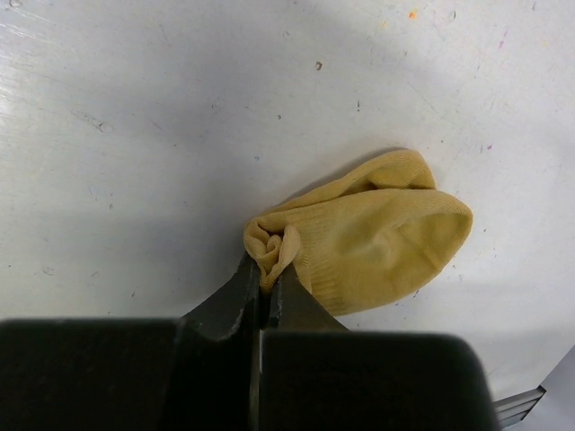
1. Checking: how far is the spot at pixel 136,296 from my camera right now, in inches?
around 5.5in
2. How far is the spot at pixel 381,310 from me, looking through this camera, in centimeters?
around 22.7cm
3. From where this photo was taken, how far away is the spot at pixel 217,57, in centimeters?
around 11.1cm
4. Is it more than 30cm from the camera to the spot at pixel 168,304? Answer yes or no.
no
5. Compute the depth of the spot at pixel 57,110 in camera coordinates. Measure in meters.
around 0.099m
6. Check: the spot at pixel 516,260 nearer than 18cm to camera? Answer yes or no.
no
